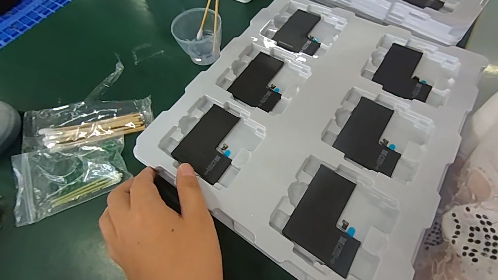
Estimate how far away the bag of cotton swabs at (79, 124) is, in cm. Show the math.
Edges: (22, 134), (152, 110)
Real span ~ 15.8 cm
Span in the image = sqrt((152 - 22)**2 + (134 - 110)**2) = 132 px
Focal length ~ 230 px
Depth = focal length * real span / span in the image = 230 * 15.8 / 132 = 27.5 cm
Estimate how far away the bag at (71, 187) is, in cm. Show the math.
Edges: (15, 200), (132, 175)
Real span ~ 13.0 cm
Span in the image = sqrt((132 - 15)**2 + (200 - 175)**2) = 120 px
Depth = focal length * real span / span in the image = 230 * 13.0 / 120 = 24.9 cm
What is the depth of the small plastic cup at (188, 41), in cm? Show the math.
Edges: (198, 7), (198, 65)
Real span ~ 7.9 cm
Span in the image = 65 - 7 = 58 px
Depth = focal length * real span / span in the image = 230 * 7.9 / 58 = 31.3 cm
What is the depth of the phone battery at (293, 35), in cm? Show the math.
Edges: (276, 31), (320, 45)
Real span ~ 6.3 cm
Span in the image = sqrt((320 - 276)**2 + (45 - 31)**2) = 46 px
Depth = focal length * real span / span in the image = 230 * 6.3 / 46 = 31.5 cm
